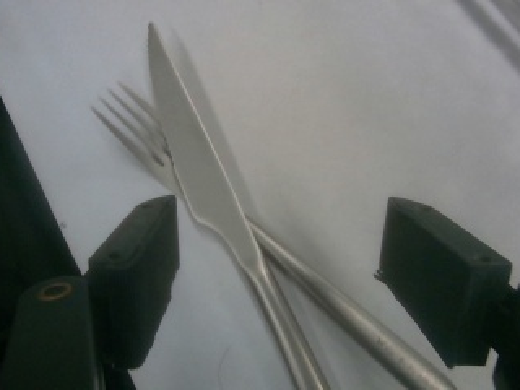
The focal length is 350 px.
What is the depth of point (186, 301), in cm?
15.7
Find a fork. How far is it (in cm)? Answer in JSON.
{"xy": [142, 137], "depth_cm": 17.4}
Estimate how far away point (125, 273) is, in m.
0.07
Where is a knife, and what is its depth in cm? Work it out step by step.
Location: (202, 176)
Endpoints: (201, 224), (240, 205)
Apparent size = sqrt((240 - 201)^2 + (224 - 205)^2) = 43 px
Real size ≈ 1.9 cm
Distance = focal length * real size / apparent size = 350 * 1.9 / 43 = 15.5 cm
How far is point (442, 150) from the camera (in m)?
0.16
